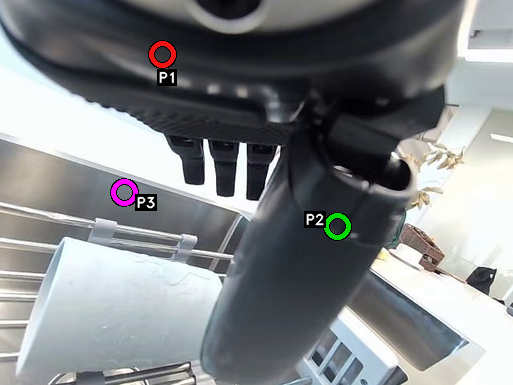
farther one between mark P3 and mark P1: mark P3
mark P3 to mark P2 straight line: 30.6 cm
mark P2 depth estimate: 6.8 cm
